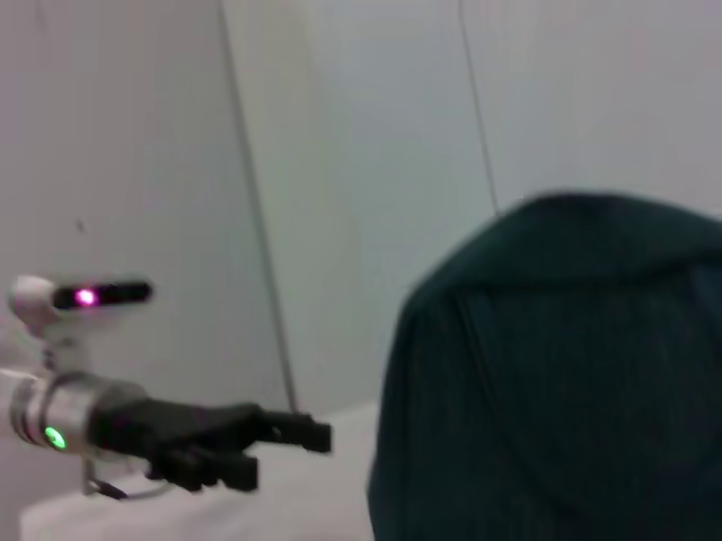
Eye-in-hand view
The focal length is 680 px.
(1) Please tell me the depth of the spot at pixel (692,127) as seen from the camera.
Solution: The distance from the camera to the spot at pixel (692,127) is 1.9 ft.
(2) Is distance camera to the spot at pixel (272,221) smaller than 9.7 ft? Answer yes or no.
Solution: yes
(3) In terms of depth, which comes first from the camera: the spot at pixel (95,28) or the spot at pixel (413,54)?
Solution: Checking the spot at pixel (95,28) against the spot at pixel (413,54), the one with less depth is the spot at pixel (413,54).
(4) Is the spot at pixel (103,176) less than 3.2 ft from the camera? Answer yes or no.
Solution: no
(5) In this picture, how far from the camera is the spot at pixel (346,153)?
Solution: The estimated depth of the spot at pixel (346,153) from the camera is 3.5 ft.
(6) Can you tell how far the spot at pixel (141,102) is from the camera?
Solution: The camera is separated from the spot at pixel (141,102) by 4.5 ft.
